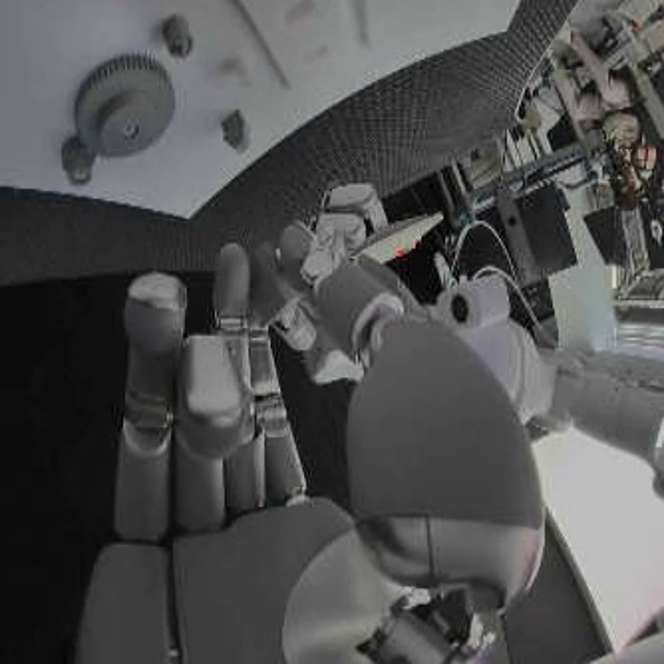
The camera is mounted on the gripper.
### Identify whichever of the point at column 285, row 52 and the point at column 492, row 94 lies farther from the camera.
In terms of distance to the camera, between the point at column 285, row 52 and the point at column 492, row 94 the larger belongs to the point at column 492, row 94.

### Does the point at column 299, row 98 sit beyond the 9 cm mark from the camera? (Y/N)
Y

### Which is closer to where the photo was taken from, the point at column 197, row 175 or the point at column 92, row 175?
From the camera's viewpoint, the closer of the point at column 197, row 175 and the point at column 92, row 175 is the point at column 92, row 175.

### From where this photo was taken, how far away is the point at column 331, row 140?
The image puts the point at column 331, row 140 at a depth of 29.1 cm.

